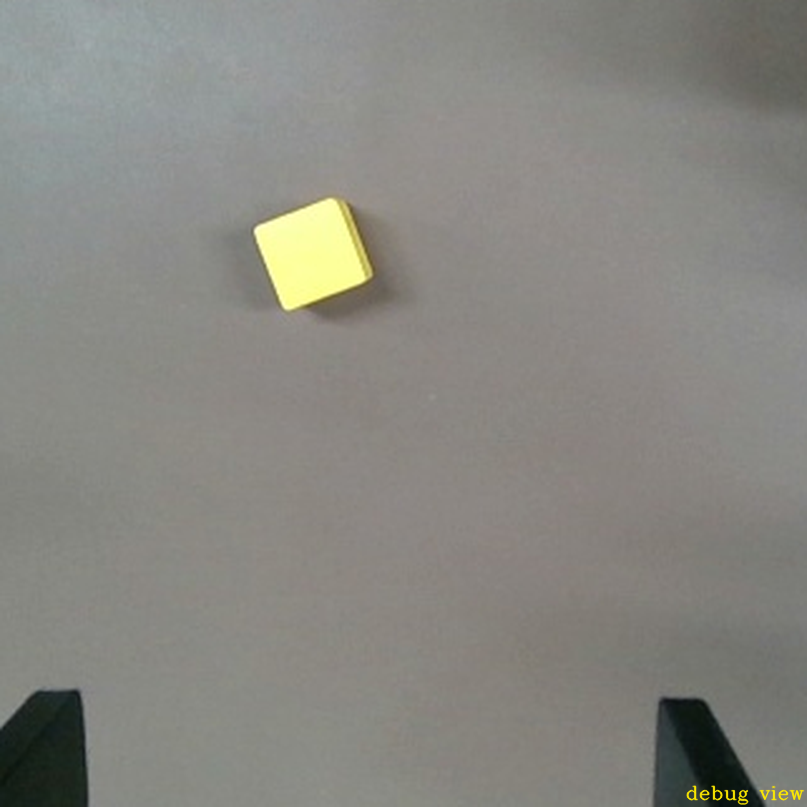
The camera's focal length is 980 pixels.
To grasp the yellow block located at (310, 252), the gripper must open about 5.5 cm.
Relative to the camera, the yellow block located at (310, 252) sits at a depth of 53.2 cm.
